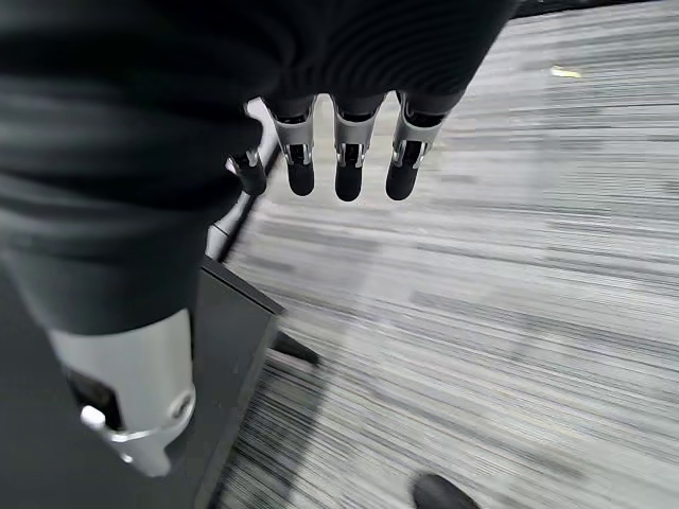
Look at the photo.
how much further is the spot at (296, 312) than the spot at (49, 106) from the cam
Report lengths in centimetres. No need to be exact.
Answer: It's 76 centimeters deeper.
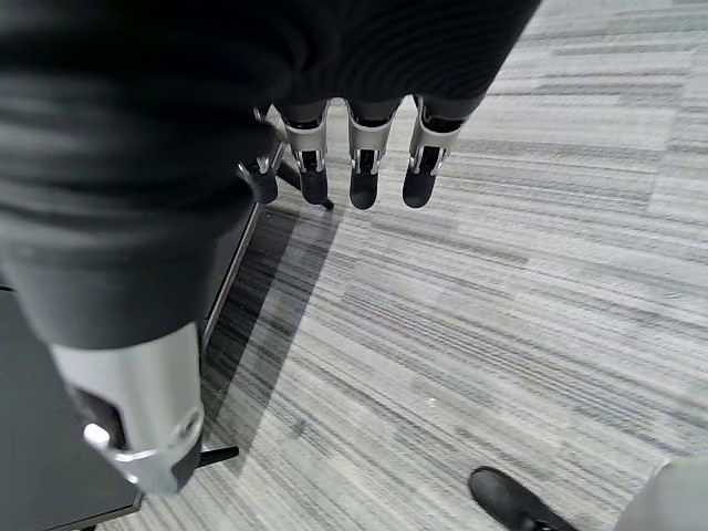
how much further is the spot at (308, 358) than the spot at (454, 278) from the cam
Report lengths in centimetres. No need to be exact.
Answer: It's 12 centimeters deeper.
